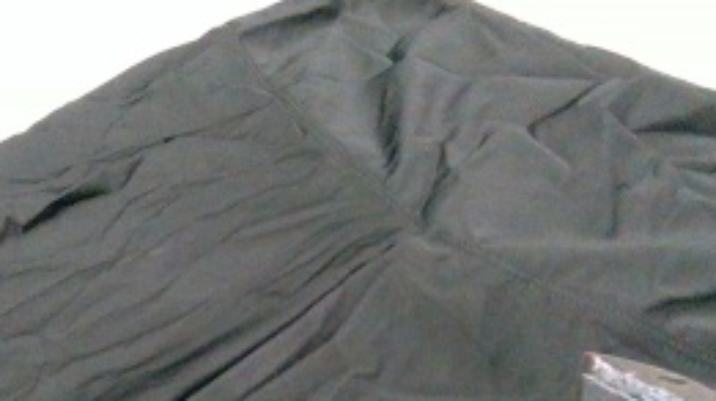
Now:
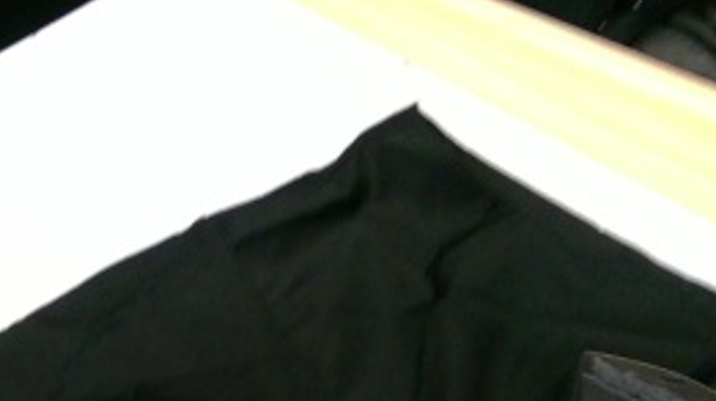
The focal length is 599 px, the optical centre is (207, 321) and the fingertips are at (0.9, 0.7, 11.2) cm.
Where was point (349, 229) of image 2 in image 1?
[331, 32]
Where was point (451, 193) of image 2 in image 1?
[407, 1]
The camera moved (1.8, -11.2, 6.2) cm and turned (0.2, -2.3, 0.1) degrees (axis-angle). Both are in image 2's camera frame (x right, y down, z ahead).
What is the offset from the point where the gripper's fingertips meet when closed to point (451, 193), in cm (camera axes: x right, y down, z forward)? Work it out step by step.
In image 1: (407, 1)
Lens distortion: small
With the camera's turn undone = (407, 1) rotated by (-0.2, 2.3, -0.1) degrees = (433, -1)
Shift in y = -1 - 193 = -194 px
Pixels from centre = -1 - 321 = -322 px
Depth = (focal length · move down - pixels from centre · move ahead) / shift = (599 · (-11.2) - (-322) · 6.2) / (-194) = (-6708.8 - (-1996.4)) / (-194) = -4712.4 / (-194) = 24.3 cm
Right of the camera = (x - centre x) · depth / focal length = (451 - 207) · 24.3 / 599 = 9.9 cm
Down from the camera = (y - centre y) · depth / focal length = (193 - 321) · 24.3 / 599 = -5.2 cm
Offset = (right, down, depth) - fingertips = (9.9, -5.2, 24.3) - (0.9, 0.7, 11.2) = (9.0, -5.9, 13.1) cm
Is that point where the fingertips would close? no
